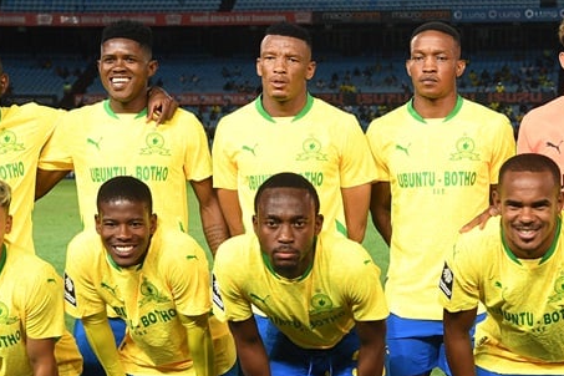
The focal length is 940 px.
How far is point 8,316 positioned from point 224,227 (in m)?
1.20

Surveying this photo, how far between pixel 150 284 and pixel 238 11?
39.6 m

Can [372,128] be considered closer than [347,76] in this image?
Yes

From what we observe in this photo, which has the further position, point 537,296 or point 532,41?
point 532,41

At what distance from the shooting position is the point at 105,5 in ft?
150

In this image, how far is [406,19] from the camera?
4264cm

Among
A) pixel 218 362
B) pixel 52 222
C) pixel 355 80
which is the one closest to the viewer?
pixel 218 362

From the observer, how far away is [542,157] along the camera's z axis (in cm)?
361

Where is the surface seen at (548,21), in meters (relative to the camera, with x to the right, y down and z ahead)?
(11.67, -7.28, 41.11)

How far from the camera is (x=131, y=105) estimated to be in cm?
493

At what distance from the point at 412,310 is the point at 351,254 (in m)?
0.78

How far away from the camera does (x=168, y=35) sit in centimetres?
4740

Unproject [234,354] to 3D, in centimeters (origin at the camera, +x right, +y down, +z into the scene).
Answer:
(-22, 79, 444)

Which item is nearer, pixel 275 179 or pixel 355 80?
pixel 275 179

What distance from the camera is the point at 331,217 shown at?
462 centimetres

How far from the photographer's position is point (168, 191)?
4.78 meters

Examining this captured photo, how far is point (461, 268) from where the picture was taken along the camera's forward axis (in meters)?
3.70

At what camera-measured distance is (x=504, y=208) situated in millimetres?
3622

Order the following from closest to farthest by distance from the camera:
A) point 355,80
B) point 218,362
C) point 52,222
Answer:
point 218,362
point 52,222
point 355,80

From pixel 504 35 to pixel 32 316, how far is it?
4257cm

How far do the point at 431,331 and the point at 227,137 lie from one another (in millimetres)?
1387

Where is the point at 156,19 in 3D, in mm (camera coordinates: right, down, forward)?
(-5494, -7420, 43661)

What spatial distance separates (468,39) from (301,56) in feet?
138
